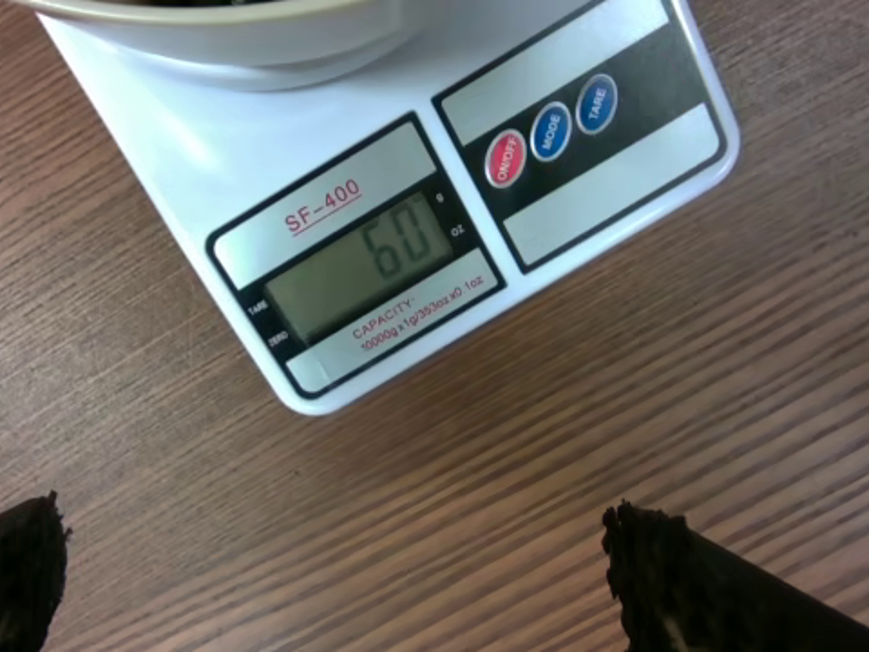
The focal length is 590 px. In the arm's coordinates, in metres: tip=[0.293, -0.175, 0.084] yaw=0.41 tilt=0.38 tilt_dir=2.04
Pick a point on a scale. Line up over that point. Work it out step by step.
Scale: pixel (382, 198)
Going straight down, the gripper lands at: (355, 411)
Offset right in the picture ≈ 0.008 m
Offset up in the picture ≈ 0.063 m
Picture right, in the arm's axes = (cos(yaw), sin(yaw)) = (cos(0.41), sin(0.41)) = (0.917, 0.399)
Picture up, in the arm's axes = (-sin(yaw), cos(yaw)) = (-0.399, 0.917)
Move = offset right · picture right + offset up · picture up = 0.008 · (0.917, 0.399) + 0.063 · (-0.399, 0.917) = (-0.018, 0.061) m
New position = tip + move = (0.293, -0.175) + (-0.018, 0.061) = (0.275, -0.114) m
Length of the move = √((-0.018)² + 0.061²) = 0.064 m
Lined up before moving (within 0.02 m)? 0.064 ≥ 0.02, so no
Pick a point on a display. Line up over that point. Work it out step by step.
Display: pixel (388, 252)
Going straight down, the gripper lands at: (355, 411)
Offset right in the picture ≈ 0.009 m
Offset up in the picture ≈ 0.049 m
Picture right, in the arm's axes = (cos(yaw), sin(yaw)) = (cos(0.41), sin(0.41)) = (0.917, 0.399)
Picture up, in the arm's axes = (-sin(yaw), cos(yaw)) = (-0.399, 0.917)
Move = offset right · picture right + offset up · picture up = 0.009 · (0.917, 0.399) + 0.049 · (-0.399, 0.917) = (-0.011, 0.049) m
New position = tip + move = (0.293, -0.175) + (-0.011, 0.049) = (0.282, -0.126) m
Length of the move = √((-0.011)² + 0.049²) = 0.050 m
Lined up before moving (within 0.02 m)? 0.050 ≥ 0.02, so no
